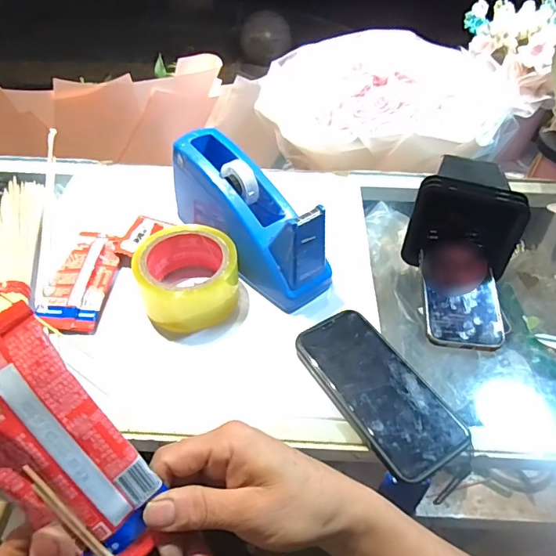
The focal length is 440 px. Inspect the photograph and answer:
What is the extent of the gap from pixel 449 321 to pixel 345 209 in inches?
8.34

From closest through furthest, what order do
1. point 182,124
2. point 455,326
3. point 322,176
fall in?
point 455,326, point 322,176, point 182,124

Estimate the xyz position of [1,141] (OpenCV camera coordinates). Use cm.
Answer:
(-52.7, -26.0, 84.3)

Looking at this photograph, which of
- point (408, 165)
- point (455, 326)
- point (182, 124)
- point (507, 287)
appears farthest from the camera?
point (182, 124)

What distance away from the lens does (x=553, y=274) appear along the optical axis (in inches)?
24.11

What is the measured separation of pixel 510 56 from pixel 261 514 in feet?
4.546

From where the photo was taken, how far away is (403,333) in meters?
0.537

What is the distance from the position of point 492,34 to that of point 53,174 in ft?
4.050

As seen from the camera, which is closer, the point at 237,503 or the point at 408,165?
the point at 237,503

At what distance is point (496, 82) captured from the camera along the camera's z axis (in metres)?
1.233

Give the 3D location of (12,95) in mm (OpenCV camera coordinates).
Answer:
(-445, -305, 741)

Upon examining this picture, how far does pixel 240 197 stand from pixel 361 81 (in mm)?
571

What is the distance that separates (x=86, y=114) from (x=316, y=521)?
2.472 feet

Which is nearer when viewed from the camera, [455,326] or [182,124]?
[455,326]

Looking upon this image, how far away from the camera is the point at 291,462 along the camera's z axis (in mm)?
245

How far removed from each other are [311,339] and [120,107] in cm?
60.1

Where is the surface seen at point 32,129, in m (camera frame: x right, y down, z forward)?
(-0.435, -0.263, 0.785)

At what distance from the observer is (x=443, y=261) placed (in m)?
0.476

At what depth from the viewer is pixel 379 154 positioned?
2.557 ft

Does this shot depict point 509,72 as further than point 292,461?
Yes

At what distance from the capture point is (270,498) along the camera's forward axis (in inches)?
9.08

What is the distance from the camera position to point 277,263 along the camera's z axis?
1.452 feet

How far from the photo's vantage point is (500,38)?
1224 millimetres
